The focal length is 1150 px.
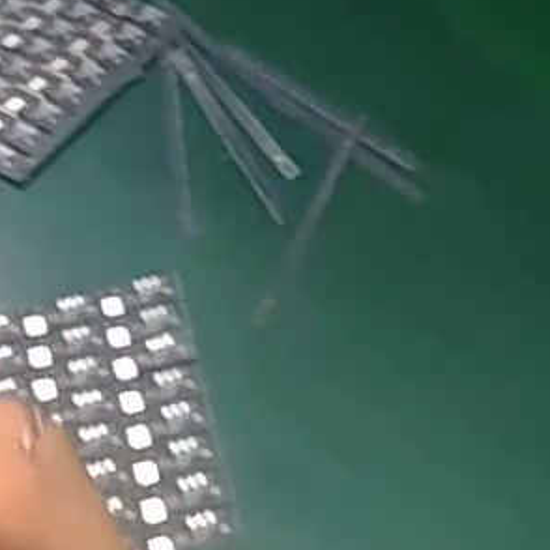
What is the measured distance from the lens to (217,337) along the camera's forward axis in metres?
0.364

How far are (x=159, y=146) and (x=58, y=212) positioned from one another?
4.2 cm

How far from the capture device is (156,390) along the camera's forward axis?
355 mm

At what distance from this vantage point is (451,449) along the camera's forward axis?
335mm

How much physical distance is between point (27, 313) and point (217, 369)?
0.067 meters

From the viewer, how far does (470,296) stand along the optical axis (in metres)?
0.368

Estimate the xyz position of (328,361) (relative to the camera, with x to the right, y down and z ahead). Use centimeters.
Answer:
(1.6, 2.7, 35.6)

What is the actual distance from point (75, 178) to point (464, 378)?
15.5cm

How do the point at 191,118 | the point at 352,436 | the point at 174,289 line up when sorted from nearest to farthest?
1. the point at 352,436
2. the point at 174,289
3. the point at 191,118

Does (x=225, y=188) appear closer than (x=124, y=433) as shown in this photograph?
No

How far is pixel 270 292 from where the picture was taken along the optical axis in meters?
0.373

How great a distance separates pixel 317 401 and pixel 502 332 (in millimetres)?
62

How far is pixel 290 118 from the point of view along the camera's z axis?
0.413 meters

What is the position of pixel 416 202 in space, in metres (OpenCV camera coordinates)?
(0.048, -0.024, 0.389)

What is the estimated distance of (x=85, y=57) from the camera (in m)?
0.437

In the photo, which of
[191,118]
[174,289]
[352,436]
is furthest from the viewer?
[191,118]

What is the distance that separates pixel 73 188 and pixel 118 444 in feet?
0.336

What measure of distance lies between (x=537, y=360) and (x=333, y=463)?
0.231 ft

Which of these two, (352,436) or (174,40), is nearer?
(352,436)

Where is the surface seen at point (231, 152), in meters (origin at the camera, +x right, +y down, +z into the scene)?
(-0.016, -0.043, 0.405)

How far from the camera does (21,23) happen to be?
45.0cm

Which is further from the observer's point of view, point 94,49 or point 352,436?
point 94,49

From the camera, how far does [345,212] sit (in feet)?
1.275
